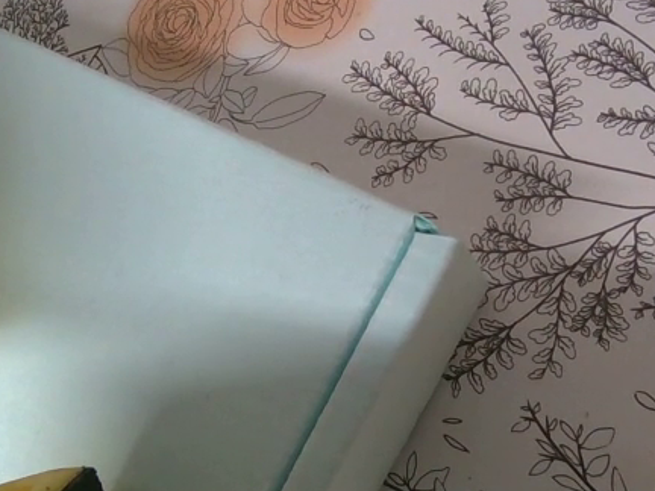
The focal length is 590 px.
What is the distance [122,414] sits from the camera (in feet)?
0.352

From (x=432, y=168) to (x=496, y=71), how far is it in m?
0.026

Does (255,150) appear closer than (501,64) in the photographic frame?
Yes

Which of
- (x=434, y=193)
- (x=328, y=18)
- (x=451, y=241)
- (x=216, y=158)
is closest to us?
(x=451, y=241)

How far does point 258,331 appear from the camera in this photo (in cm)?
10.0

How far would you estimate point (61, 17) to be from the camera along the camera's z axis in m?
0.198

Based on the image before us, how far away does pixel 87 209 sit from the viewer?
0.396 ft

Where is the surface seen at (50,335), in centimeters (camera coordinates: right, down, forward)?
(-5.3, 1.7, 11.8)

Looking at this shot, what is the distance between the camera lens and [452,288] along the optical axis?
0.098m

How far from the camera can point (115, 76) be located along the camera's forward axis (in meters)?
0.181

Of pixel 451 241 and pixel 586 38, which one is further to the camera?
pixel 586 38

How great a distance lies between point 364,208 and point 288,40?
0.080 meters

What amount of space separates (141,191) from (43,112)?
3.4 centimetres

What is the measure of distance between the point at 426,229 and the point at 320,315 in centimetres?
2.2

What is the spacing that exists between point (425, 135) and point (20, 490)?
0.336 feet

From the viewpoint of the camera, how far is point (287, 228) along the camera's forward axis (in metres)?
0.102

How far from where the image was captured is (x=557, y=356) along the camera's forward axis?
113mm

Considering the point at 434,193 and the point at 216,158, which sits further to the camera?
the point at 434,193

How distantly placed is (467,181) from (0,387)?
10.4 cm

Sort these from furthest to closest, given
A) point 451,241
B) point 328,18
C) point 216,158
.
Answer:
point 328,18 > point 216,158 > point 451,241

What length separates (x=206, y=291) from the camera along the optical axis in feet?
0.346

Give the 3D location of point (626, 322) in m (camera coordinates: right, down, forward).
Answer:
(0.058, 0.015, 0.109)

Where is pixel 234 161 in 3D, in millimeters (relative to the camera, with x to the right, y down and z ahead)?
(-17, -15, 110)
